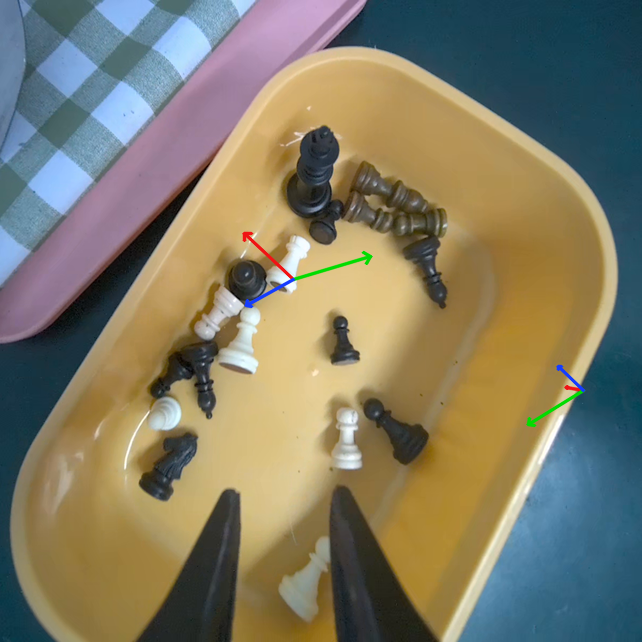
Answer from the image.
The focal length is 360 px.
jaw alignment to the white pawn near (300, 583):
right 0.3 inches / down 3.9 inches
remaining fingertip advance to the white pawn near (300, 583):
1.5 inches
